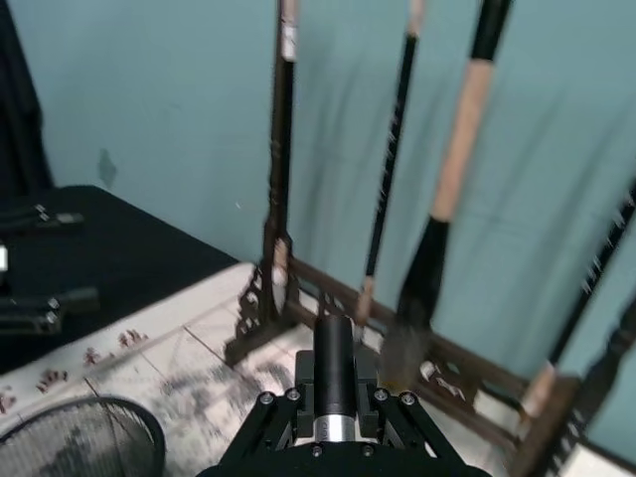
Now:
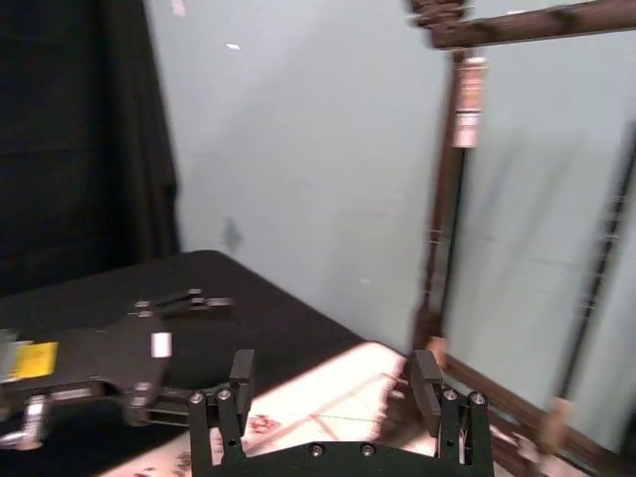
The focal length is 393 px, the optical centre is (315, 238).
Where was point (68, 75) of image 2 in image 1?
out of view
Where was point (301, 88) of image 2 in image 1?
out of view
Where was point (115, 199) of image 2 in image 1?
out of view
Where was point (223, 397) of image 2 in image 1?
on the gripper
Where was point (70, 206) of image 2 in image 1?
out of view
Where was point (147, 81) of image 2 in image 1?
out of view
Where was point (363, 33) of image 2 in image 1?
out of view
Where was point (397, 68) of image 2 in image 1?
out of view
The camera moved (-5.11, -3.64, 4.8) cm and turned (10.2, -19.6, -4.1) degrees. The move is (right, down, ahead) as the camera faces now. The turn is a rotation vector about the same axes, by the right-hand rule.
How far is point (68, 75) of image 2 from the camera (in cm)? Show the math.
In image 1: out of view, so can't triangulate
Depth ≈ 73.6 cm
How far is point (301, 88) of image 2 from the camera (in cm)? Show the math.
In image 1: out of view, so can't triangulate
Depth ≈ 57.1 cm
